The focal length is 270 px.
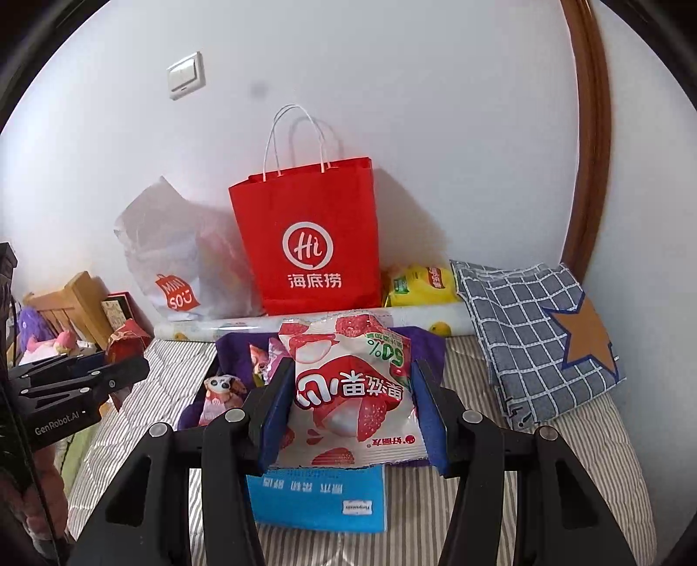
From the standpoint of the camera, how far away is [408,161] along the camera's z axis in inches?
16.73

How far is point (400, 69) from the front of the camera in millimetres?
322

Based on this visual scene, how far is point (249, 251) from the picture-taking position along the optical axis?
1.415ft

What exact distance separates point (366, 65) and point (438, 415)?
48.5 centimetres

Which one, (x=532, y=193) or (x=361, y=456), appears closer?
(x=361, y=456)

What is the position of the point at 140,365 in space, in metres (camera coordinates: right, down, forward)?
(-0.154, 0.050, 0.143)

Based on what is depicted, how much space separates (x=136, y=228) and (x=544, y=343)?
2.268ft

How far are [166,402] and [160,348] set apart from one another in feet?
0.54

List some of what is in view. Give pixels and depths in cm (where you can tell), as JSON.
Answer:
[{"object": "light switch", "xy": [187, 82]}, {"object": "pale white wall", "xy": [435, 131], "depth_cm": 38.6}]

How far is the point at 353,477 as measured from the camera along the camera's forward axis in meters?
0.21

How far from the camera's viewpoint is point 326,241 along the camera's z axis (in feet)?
1.34

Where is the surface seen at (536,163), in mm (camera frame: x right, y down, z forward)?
(359, -263, 390)

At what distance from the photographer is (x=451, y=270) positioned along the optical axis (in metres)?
0.52

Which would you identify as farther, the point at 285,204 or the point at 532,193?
the point at 532,193

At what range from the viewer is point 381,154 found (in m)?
0.42

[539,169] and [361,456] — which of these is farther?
[539,169]

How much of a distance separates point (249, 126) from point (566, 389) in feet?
2.20

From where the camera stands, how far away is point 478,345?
40.9 cm
